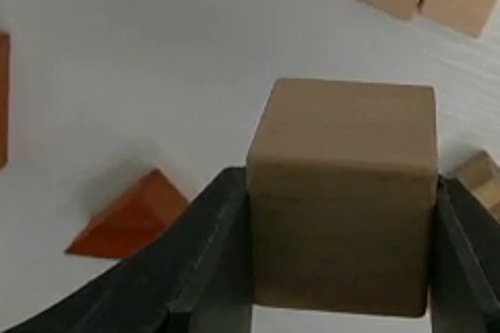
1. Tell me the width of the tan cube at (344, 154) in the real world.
~2.9 cm
